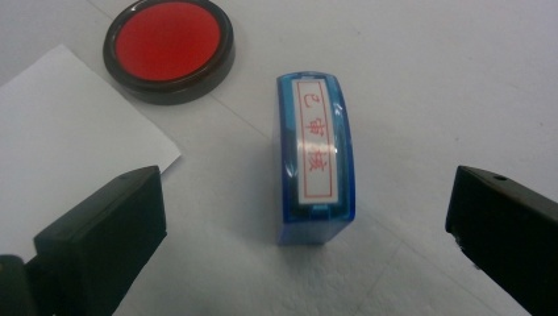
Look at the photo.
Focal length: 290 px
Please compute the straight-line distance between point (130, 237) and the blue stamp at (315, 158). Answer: 5 centimetres
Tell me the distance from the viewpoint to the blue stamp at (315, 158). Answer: 8 centimetres
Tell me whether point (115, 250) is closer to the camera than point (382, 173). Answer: Yes
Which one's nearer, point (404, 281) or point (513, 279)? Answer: Point (513, 279)
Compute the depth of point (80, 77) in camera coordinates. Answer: 16 centimetres
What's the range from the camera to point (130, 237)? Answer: 7 centimetres
